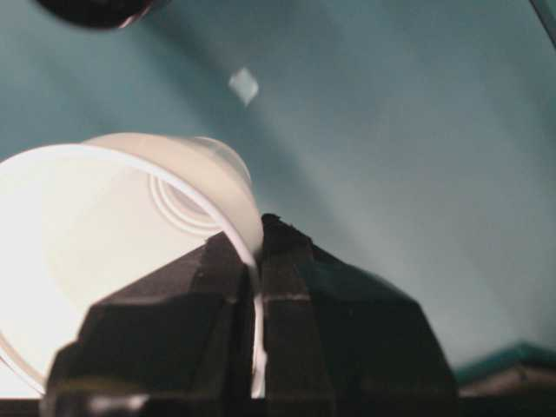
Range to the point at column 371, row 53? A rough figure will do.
around 12 inches
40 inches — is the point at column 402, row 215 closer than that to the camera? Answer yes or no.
yes
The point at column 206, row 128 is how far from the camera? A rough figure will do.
around 13 inches
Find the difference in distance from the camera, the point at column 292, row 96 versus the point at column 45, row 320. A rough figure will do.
around 7 inches
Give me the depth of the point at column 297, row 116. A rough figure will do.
around 13 inches
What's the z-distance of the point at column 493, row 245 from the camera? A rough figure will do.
around 14 inches
